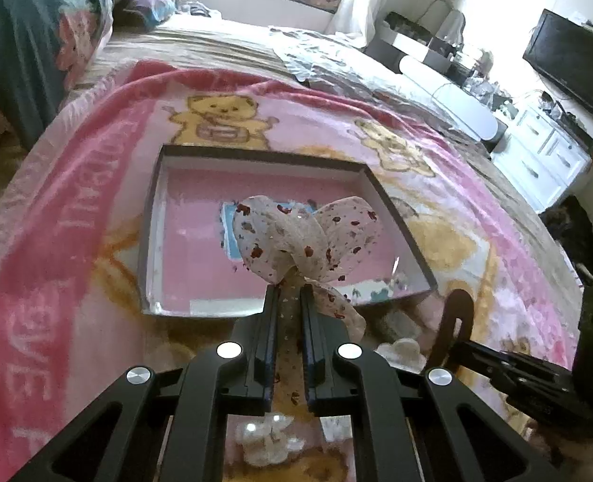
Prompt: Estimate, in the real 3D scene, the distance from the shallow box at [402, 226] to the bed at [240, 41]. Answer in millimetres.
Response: approx 988 millimetres

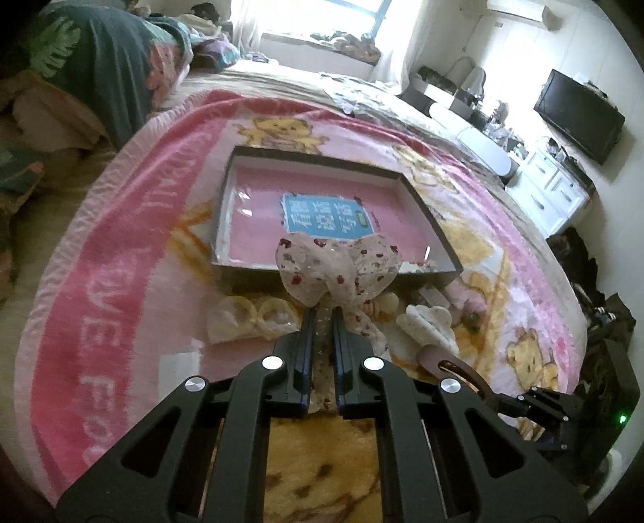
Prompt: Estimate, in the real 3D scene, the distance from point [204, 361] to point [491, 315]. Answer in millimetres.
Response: approx 377 millimetres

